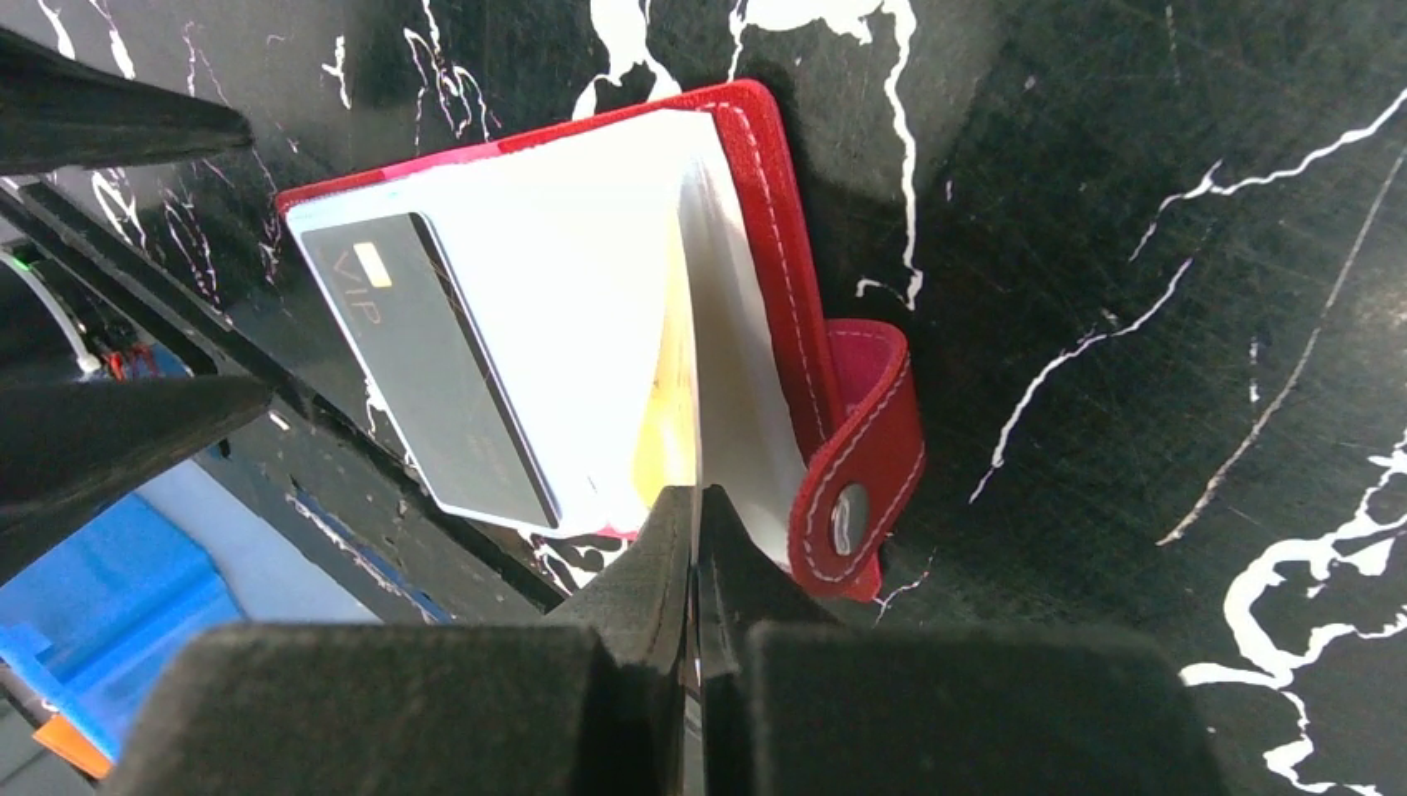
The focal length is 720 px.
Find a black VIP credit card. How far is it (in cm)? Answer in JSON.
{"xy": [379, 261], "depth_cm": 17.1}
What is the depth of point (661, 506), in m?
0.127
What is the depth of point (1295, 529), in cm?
10.2
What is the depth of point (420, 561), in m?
0.297
